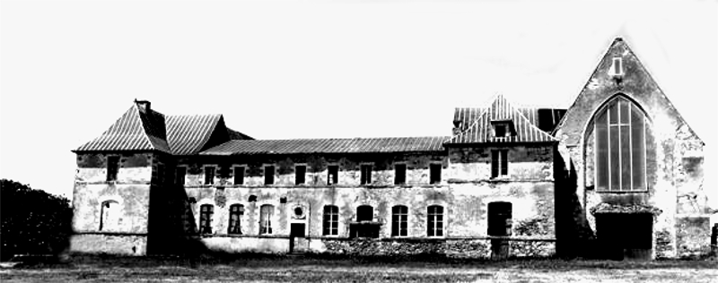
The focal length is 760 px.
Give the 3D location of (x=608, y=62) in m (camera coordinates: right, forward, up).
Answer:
(12.34, 37.28, 3.92)

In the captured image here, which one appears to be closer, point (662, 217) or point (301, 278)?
point (301, 278)

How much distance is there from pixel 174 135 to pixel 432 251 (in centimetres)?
1621

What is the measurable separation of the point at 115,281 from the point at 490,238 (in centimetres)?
1815

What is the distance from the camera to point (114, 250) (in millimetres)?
37875

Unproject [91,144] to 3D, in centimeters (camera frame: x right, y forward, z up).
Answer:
(-1419, 4000, -17)

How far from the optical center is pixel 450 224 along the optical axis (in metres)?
35.5

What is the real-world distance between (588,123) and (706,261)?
334 inches

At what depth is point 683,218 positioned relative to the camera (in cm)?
3494

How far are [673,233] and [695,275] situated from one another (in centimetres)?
1072

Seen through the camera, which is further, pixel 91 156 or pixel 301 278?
pixel 91 156

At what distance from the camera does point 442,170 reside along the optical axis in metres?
37.2

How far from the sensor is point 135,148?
128 ft

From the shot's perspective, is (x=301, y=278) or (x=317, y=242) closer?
(x=301, y=278)

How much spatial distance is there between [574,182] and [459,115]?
23.5ft

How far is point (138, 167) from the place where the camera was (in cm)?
3888

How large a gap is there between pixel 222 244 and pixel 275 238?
2.89m

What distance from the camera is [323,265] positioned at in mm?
30016

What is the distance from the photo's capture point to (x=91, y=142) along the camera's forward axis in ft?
132

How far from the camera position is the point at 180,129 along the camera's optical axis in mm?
42875

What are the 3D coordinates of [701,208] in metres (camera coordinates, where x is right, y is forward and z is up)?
(15.82, 34.91, -3.09)
